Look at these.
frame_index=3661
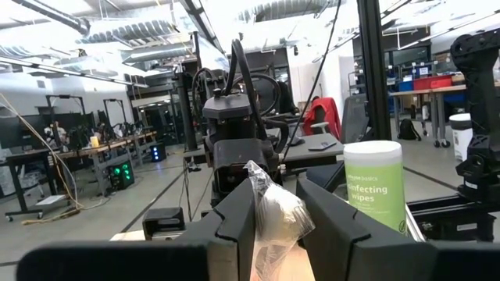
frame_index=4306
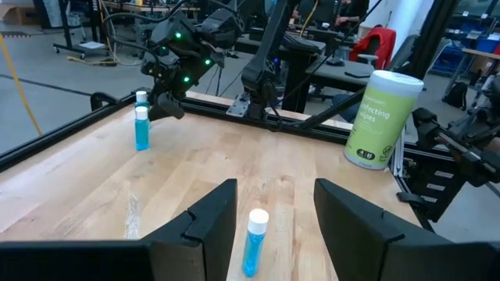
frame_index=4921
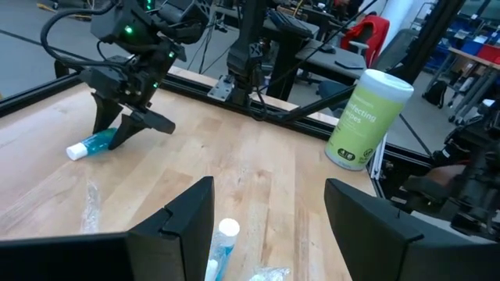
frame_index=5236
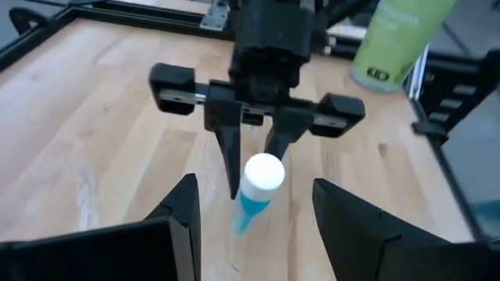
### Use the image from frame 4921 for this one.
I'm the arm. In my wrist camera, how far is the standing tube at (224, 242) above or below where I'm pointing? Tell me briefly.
Jog 13.7 centimeters down.

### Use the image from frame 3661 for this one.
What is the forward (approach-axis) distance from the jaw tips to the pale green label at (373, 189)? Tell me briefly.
It's 31.9 centimeters.

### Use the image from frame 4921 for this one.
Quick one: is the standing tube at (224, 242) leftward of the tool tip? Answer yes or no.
Yes.

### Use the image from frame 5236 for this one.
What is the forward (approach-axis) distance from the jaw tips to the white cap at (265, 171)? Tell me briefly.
3.9 centimeters.

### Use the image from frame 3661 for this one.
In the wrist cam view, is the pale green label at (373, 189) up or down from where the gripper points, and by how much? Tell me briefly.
Just 18.9 centimeters down.

